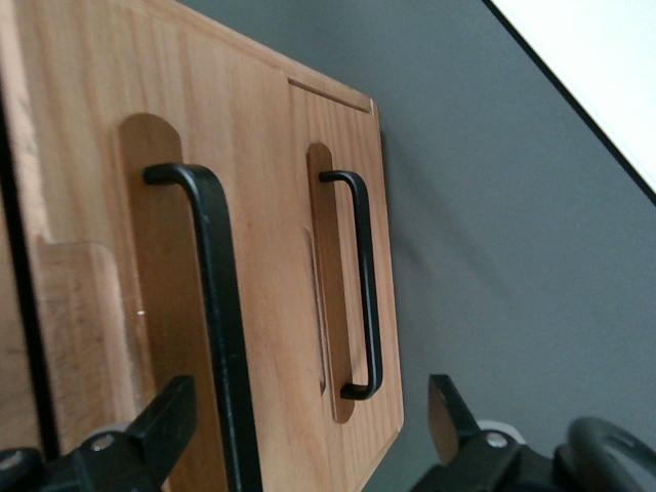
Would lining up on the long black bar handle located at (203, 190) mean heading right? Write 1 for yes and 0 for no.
0
